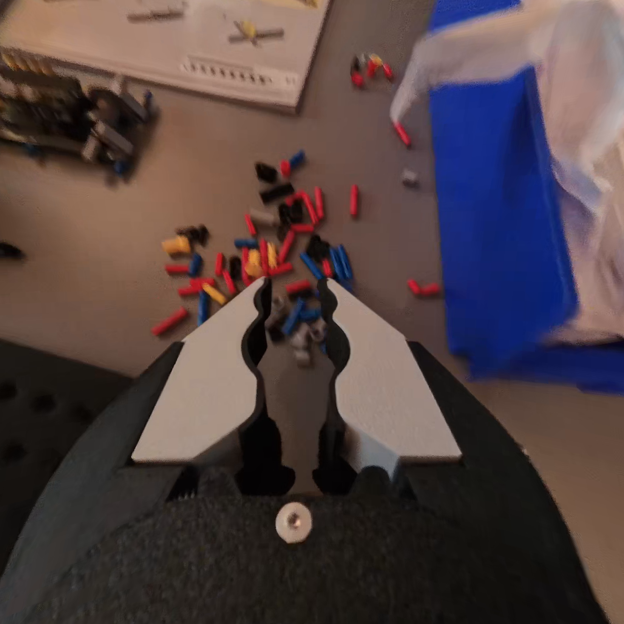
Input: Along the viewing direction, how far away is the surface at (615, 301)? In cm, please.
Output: 13.1 centimeters.
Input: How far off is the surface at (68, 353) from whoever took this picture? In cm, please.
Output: 17.9 centimeters.
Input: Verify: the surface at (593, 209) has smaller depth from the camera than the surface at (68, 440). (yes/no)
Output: Yes.
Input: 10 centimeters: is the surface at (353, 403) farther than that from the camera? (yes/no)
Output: No.
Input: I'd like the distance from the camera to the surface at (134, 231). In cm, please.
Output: 20.2 centimeters.
